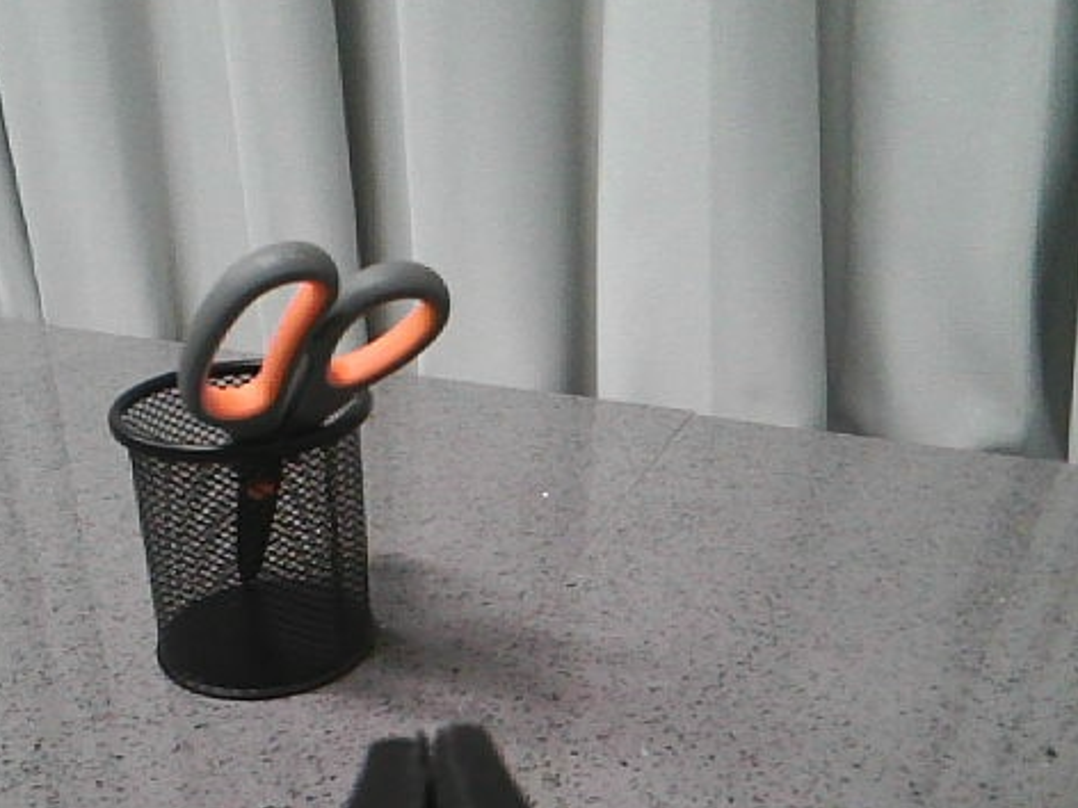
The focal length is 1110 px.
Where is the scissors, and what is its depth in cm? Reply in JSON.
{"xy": [300, 386], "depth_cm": 34.0}
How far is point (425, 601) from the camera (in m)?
0.452
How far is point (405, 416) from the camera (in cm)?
64.1
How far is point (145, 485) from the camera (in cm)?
39.6
